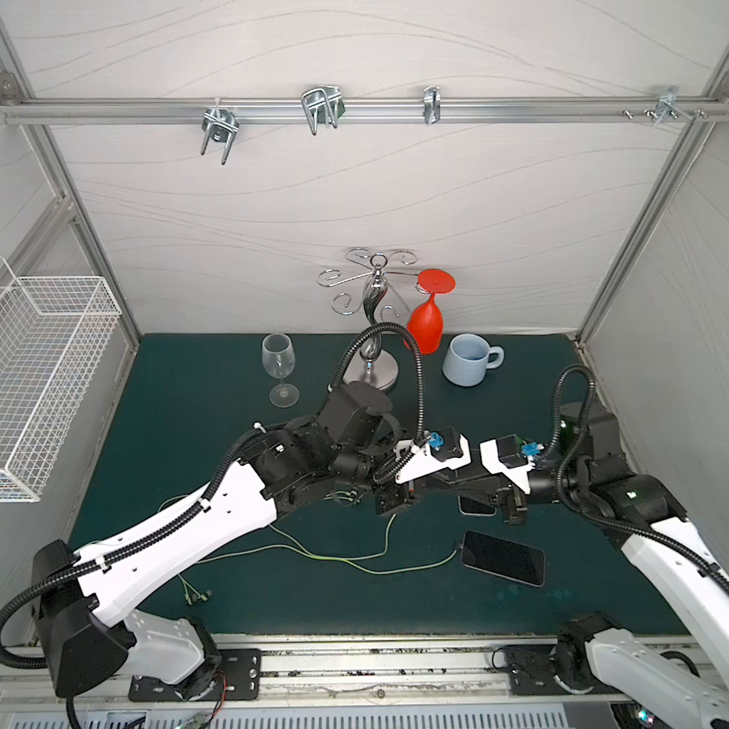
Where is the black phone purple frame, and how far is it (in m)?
(484, 550), 0.875 m
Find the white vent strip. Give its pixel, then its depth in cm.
(21, 723), 71.3 cm
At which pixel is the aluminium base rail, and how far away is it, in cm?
(300, 675), 76.4 cm
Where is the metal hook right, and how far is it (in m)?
(667, 102), 0.780 m
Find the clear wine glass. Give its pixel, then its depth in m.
(277, 350), 0.990 m
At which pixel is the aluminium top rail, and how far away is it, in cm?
(17, 110), 78.9 cm
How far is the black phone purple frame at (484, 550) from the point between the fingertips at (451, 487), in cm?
30.7
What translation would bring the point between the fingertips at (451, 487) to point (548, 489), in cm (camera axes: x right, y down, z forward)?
11.6, -0.5, -3.9
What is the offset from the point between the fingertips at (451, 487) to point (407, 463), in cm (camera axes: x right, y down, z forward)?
-7.5, -5.2, -11.1
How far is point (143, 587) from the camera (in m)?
0.42
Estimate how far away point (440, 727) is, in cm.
71.2
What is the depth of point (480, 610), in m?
0.84
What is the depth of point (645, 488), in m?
0.54
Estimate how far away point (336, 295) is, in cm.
91.0
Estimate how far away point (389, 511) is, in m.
0.59
